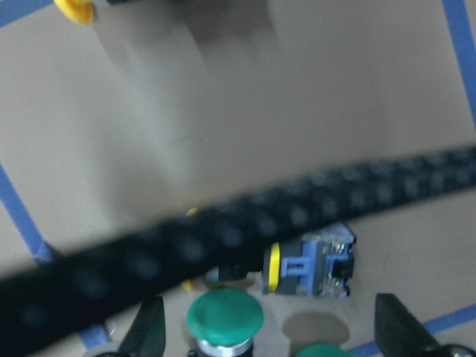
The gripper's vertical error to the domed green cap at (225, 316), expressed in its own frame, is 1.8 centimetres down.
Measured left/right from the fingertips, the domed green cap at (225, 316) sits 2.0 centimetres to the left.
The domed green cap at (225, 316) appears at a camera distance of 18.4 centimetres.
